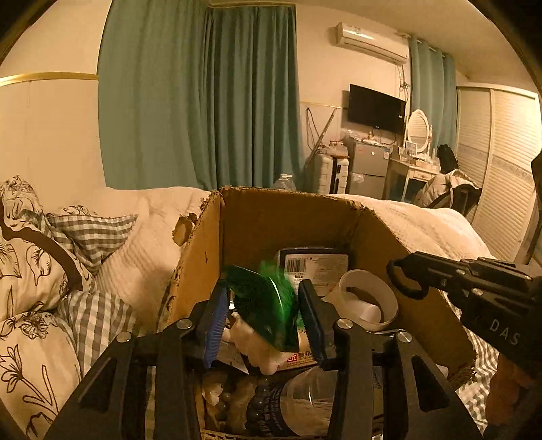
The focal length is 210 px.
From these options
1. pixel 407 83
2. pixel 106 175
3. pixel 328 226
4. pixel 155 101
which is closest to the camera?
pixel 328 226

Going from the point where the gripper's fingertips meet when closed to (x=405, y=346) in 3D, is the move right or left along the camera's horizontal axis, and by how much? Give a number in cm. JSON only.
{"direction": "right", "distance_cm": 5.3}

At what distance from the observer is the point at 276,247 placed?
31.9 cm

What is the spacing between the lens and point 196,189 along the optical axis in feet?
1.931

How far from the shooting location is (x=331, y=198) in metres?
0.281

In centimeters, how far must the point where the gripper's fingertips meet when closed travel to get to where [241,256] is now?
19.6

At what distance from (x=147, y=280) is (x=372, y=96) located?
2.453m

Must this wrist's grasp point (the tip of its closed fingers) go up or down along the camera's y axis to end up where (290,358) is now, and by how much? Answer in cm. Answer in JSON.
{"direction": "down", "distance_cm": 8.0}

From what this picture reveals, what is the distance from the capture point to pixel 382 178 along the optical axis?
1.814m

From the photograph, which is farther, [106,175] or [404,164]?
[404,164]

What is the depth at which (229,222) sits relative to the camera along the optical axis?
11.49 inches

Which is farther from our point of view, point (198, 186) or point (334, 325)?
point (198, 186)

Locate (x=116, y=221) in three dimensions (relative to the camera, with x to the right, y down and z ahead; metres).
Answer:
(-0.305, -0.021, 0.356)

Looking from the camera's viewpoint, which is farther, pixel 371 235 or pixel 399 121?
pixel 399 121

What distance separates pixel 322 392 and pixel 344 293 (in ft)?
0.421

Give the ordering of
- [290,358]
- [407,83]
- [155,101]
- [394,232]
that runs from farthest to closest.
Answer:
[407,83] > [155,101] > [394,232] > [290,358]

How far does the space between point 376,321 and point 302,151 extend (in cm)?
211.8

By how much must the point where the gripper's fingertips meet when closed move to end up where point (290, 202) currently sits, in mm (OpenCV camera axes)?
(37, -75, 152)

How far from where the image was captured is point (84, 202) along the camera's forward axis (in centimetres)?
46.9

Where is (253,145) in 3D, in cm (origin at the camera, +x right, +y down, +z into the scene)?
(-10.5, -94.1, 213.0)

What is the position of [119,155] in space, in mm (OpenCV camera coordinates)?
(-629, -334, 712)

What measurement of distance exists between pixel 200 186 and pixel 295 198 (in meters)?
1.873

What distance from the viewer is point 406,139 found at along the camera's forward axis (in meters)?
1.805

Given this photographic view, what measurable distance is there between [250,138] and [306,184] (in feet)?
2.605

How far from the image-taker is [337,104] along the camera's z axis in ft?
5.926

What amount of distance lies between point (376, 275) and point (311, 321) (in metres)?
0.209

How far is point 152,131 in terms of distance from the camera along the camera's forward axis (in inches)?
38.36
